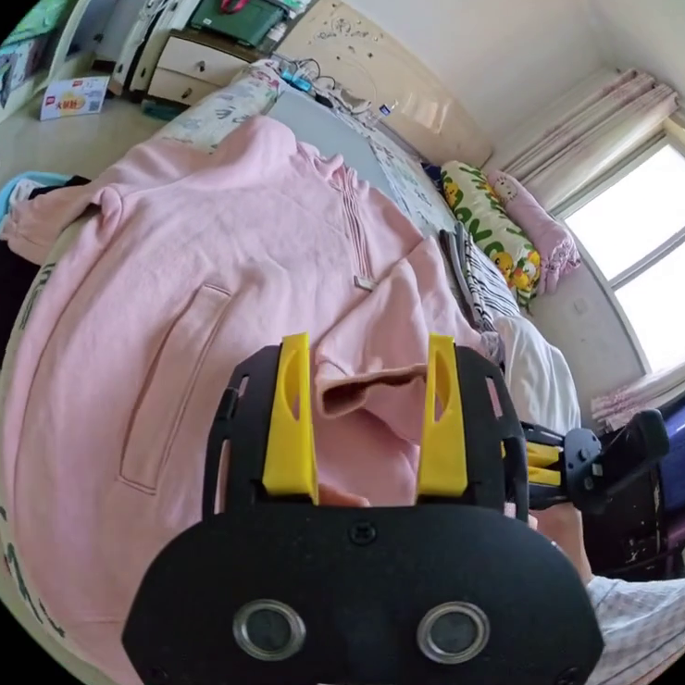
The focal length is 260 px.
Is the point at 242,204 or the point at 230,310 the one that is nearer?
the point at 230,310

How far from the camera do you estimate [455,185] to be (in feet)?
4.751

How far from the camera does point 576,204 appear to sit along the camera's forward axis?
139.5 cm

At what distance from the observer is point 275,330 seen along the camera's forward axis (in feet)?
0.720

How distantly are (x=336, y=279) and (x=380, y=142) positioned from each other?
4.876 ft

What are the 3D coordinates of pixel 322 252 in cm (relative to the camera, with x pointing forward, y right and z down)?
(36.0, -3.1, -12.9)

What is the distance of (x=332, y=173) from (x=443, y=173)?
1542 millimetres

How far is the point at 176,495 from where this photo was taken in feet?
0.399

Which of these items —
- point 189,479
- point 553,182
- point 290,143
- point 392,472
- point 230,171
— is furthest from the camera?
point 553,182

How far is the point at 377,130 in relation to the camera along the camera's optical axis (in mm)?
1445

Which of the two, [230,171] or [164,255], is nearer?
[164,255]

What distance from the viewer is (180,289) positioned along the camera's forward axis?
7.76 inches

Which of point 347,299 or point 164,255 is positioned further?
point 347,299

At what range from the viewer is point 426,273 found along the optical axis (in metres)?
0.504

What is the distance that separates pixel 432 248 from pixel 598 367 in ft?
5.305

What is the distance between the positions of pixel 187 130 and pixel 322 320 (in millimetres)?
481

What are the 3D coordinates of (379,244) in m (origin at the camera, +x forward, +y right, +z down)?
(0.477, 0.069, -0.190)

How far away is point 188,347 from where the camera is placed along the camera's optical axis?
0.171m

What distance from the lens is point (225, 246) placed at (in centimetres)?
25.0

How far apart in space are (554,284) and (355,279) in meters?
1.770

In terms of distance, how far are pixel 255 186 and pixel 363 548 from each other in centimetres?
43.7

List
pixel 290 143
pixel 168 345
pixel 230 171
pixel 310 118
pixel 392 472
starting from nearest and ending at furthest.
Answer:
pixel 168 345, pixel 392 472, pixel 230 171, pixel 290 143, pixel 310 118

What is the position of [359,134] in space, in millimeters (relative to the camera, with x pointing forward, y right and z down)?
(1054, 60, -1049)
